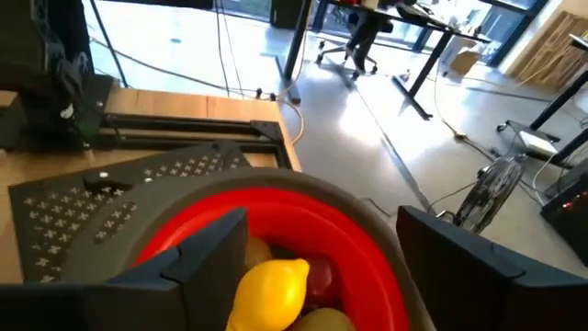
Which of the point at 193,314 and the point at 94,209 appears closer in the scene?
the point at 193,314

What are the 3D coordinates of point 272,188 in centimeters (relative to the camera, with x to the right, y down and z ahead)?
(-2.3, 1.9, 25.1)

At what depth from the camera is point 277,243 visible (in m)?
0.26

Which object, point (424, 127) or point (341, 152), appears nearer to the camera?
point (341, 152)

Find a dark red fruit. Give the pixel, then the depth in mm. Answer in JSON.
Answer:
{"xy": [320, 275], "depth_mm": 230}

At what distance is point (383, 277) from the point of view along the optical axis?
22.6cm

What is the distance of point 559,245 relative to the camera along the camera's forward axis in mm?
2052

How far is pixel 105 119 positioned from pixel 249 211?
1.318ft

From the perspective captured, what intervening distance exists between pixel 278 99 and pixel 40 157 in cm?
203.7

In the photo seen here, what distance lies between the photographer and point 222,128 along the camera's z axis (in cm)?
58.3

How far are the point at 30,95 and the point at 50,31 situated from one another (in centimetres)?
9.1

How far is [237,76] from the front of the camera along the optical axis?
2.46 m

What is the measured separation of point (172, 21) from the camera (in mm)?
2850

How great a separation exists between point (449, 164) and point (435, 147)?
0.20 meters

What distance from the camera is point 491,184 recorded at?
154.0cm

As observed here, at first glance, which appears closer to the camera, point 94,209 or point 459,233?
point 459,233

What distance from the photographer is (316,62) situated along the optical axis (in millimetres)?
3158

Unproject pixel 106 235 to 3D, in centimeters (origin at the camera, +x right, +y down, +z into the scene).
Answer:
(-11.2, 4.1, 17.0)
